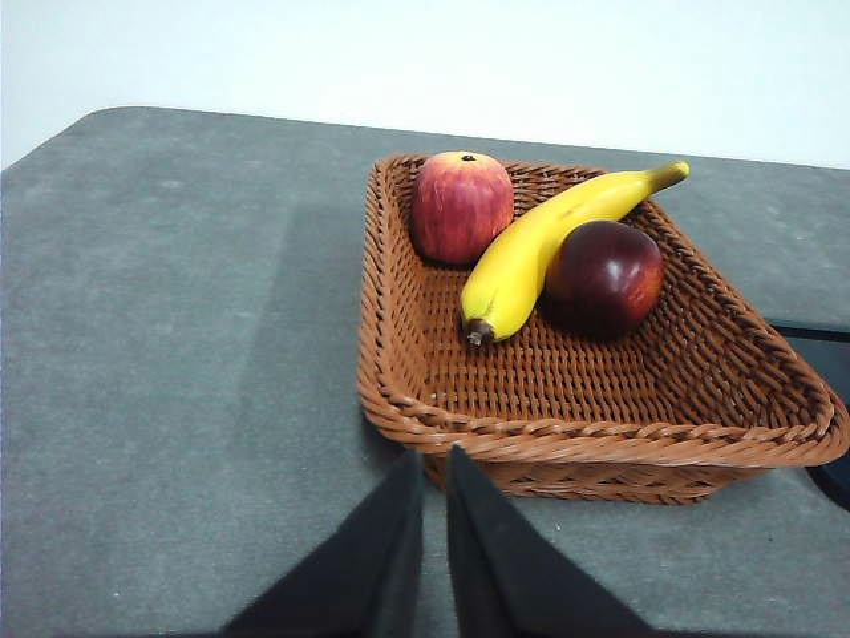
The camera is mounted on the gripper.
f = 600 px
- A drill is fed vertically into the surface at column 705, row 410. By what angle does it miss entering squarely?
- 65 deg
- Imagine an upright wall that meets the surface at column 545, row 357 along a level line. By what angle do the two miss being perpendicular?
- 1 deg
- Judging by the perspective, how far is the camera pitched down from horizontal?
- 33 deg
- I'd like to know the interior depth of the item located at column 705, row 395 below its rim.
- 5 cm
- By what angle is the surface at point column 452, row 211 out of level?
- 78 deg
